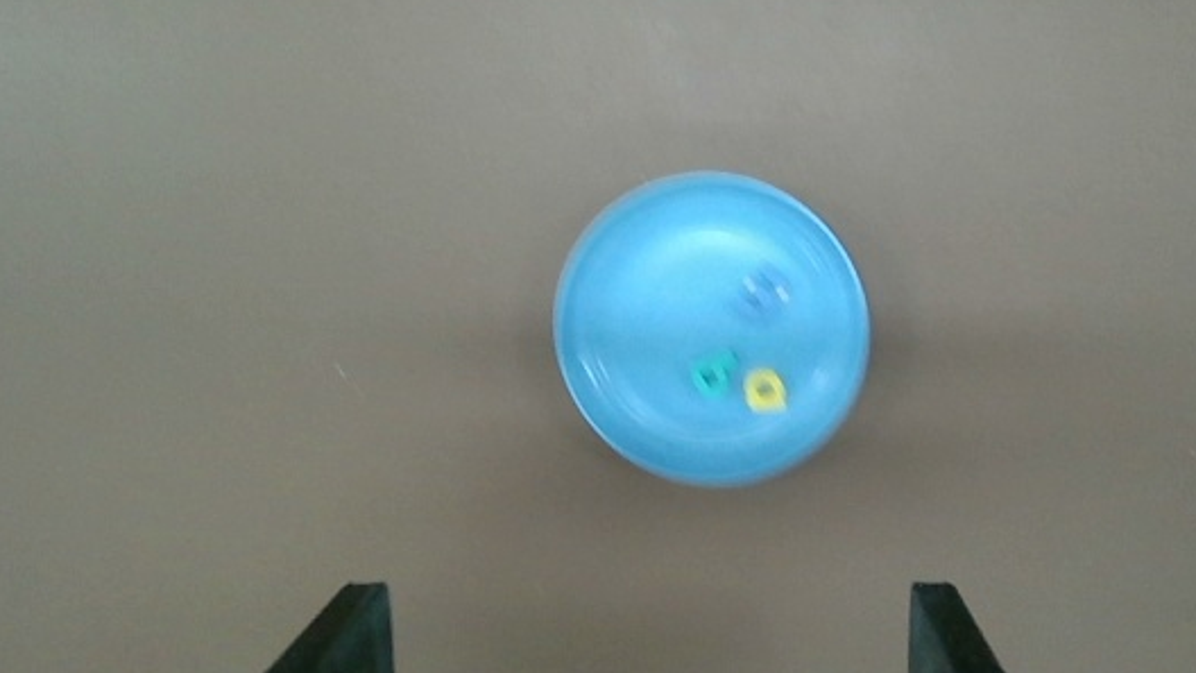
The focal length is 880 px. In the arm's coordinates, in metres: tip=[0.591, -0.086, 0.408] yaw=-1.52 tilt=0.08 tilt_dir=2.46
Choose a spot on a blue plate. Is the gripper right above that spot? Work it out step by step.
Blue plate: pixel (710, 318)
Going straight down, the gripper lands at: (728, 272)
Offset right in the image ≈ -0.013 m
Offset up in the image ≈ -0.029 m
Image right, in the arm's axes = (cos(yaw), sin(yaw)) = (cos(-1.52), sin(-1.52)) = (0.051, -0.999)
Image up, in the arm's axes = (-sin(yaw), cos(yaw)) = (0.999, 0.051)
Move = offset right × image right + offset up × image up = -0.013 × (0.051, -0.999) + (-0.029) × (0.999, 0.051) = (-0.030, 0.012) m
New position = tip + move = (0.591, -0.086) + (-0.030, 0.012) = (0.561, -0.074) m
Distance to move = √((-0.030)² + 0.012²) = 0.032 m
Lined up (within 0.02 m)? 0.032 ≥ 0.02, so no
